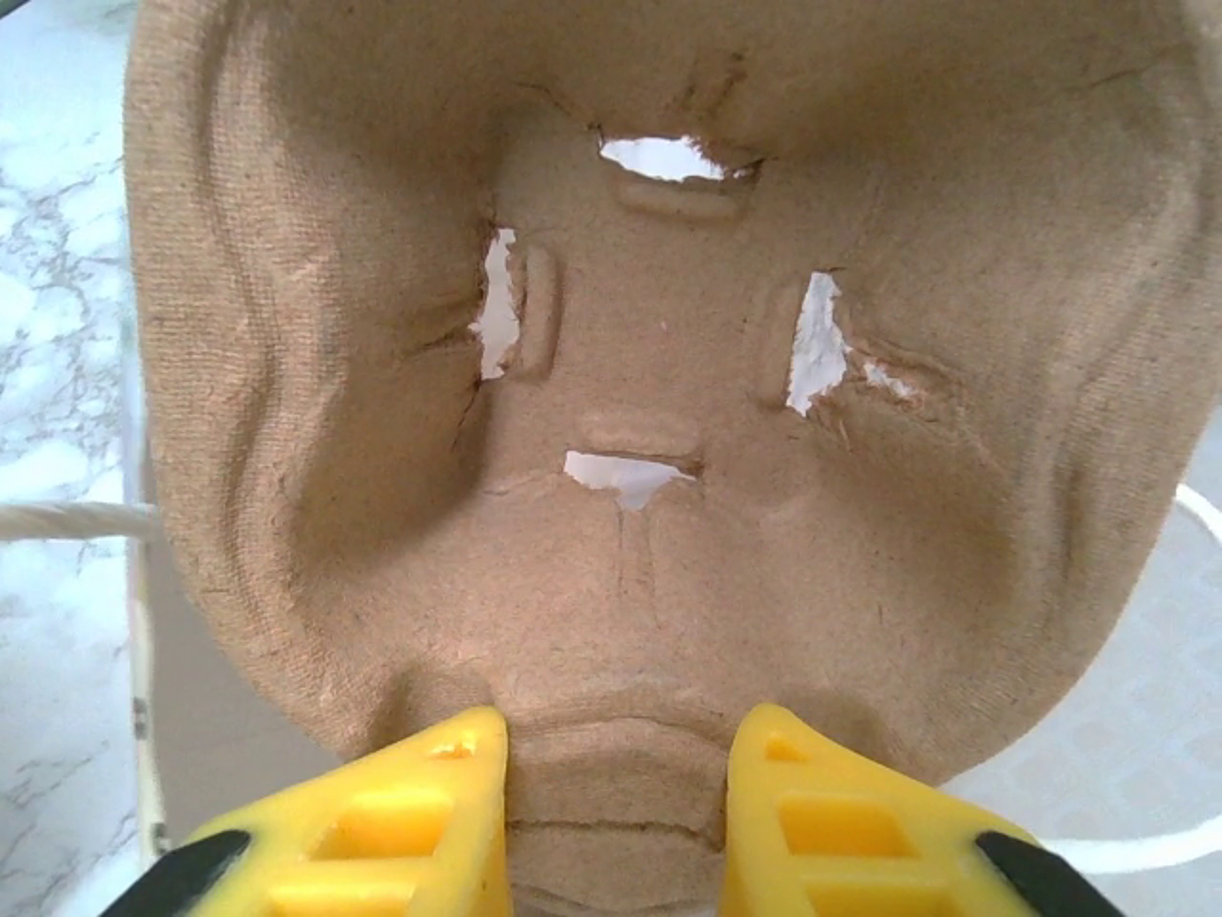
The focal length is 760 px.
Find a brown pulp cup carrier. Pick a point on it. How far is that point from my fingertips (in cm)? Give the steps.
Where the fingertips would meet: pixel (614, 750), depth: about 9.3 cm
Brown pulp cup carrier: pixel (631, 383), depth: about 11.3 cm
Ahead = object depth - fingertip depth = 11.3 - 9.3 = 2.0 cm
Right of the fingertips: about 0.3 cm
Down from the fingertips: about -4.8 cm
Distance = sqrt(ahead^2 + right^2 + down^2) = sqrt(2.0^2 + 0.3^2 + (-4.8)^2) = 5.2 cm
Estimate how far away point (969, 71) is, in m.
0.08
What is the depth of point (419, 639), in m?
0.09
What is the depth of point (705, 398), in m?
0.11
